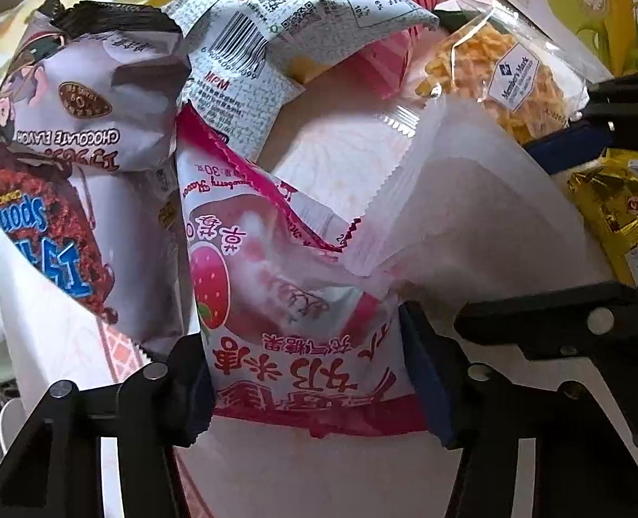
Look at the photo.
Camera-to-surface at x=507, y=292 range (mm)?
102
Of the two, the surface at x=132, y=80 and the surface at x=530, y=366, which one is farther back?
surface at x=530, y=366
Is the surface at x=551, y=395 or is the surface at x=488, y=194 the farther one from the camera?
surface at x=488, y=194
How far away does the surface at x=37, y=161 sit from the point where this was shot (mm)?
69
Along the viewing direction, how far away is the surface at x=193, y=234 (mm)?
80
